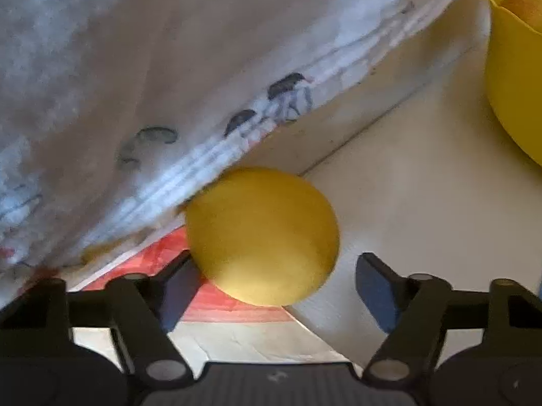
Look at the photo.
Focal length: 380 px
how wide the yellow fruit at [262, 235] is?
around 53 mm
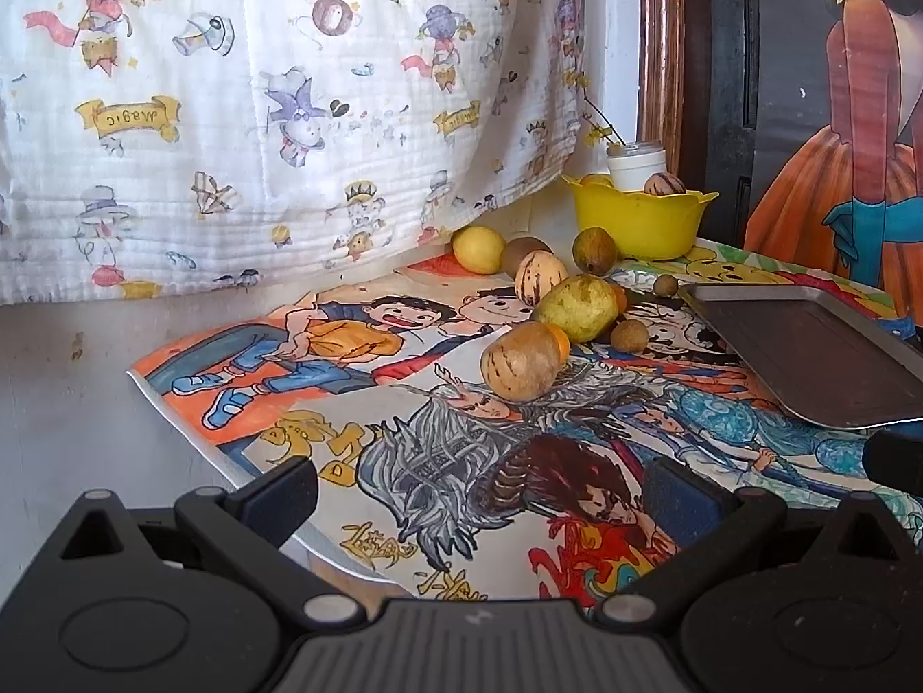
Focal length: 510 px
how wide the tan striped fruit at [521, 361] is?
around 48 mm
